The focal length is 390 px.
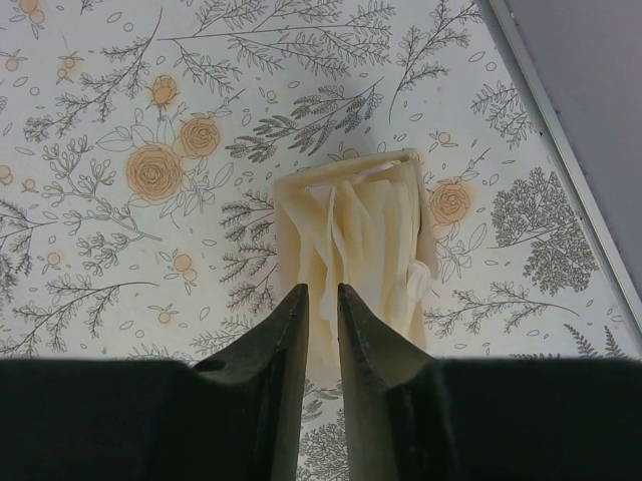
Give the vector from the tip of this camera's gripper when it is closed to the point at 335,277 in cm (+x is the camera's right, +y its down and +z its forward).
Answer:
(0.6, -0.6, 1.1)

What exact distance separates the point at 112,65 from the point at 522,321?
1.093 feet

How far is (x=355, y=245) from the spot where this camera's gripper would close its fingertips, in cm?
2.4

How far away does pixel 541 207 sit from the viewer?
266 millimetres

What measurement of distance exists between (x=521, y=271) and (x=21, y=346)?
0.363 meters

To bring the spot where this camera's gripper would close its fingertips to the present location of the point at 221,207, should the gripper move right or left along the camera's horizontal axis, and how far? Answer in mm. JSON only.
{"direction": "left", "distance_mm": 70}

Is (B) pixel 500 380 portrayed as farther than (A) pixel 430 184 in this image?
No

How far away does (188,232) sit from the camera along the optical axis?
274 millimetres

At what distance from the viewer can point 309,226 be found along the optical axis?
6.11 inches

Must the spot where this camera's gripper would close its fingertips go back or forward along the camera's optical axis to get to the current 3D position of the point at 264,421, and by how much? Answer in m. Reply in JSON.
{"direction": "back", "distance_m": 0.099}

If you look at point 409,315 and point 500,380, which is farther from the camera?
point 409,315

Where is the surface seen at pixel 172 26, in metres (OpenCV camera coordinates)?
(-0.103, -0.147, 0.261)

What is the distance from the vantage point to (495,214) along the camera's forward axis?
10.52 inches

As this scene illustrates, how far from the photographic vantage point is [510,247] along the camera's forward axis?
0.269m

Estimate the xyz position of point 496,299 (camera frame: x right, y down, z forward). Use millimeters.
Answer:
(119, 38, 273)

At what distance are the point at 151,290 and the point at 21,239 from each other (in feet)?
0.329

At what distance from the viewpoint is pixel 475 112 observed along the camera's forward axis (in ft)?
0.857

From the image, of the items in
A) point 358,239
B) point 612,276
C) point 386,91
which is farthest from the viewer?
point 612,276

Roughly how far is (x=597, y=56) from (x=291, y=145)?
0.214 m

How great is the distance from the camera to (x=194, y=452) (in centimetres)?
3.5

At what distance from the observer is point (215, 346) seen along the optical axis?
0.282m

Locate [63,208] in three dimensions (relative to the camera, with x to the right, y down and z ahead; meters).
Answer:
(-0.185, -0.025, 0.275)

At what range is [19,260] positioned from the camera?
0.916 ft

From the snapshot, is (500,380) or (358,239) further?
(358,239)

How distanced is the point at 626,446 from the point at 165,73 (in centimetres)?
30.0

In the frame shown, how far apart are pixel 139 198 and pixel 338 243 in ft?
0.596

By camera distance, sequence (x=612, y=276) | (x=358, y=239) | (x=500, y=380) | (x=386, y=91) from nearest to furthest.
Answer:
(x=500, y=380) < (x=358, y=239) < (x=386, y=91) < (x=612, y=276)
